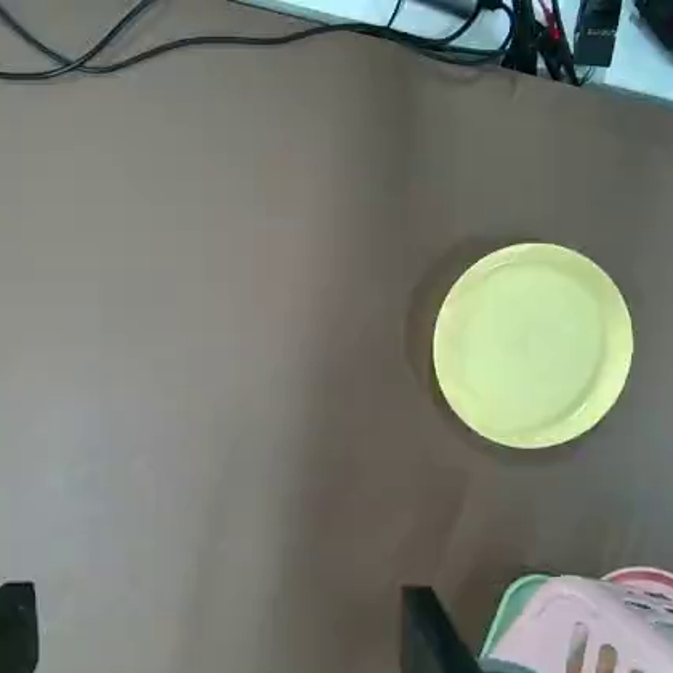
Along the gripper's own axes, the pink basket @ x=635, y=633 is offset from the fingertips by 24 cm right, 13 cm down and 22 cm forward.
